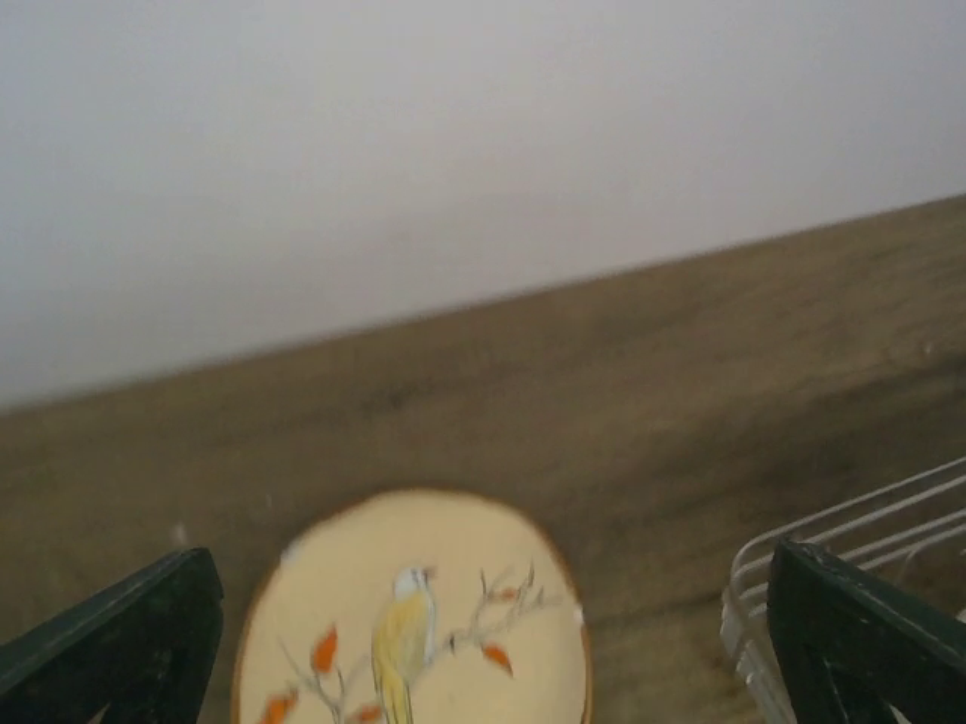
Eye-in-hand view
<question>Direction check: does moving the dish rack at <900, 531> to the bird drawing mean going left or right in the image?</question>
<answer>Left</answer>
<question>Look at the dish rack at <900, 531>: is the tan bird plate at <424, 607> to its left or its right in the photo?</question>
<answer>Left</answer>
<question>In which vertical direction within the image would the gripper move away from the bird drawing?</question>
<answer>Up</answer>
